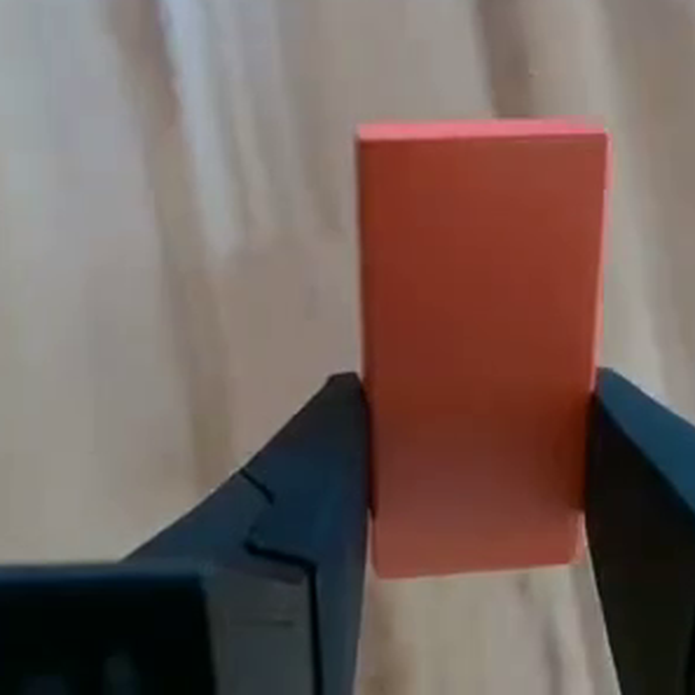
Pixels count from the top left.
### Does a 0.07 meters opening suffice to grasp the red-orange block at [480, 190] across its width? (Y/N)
Y.

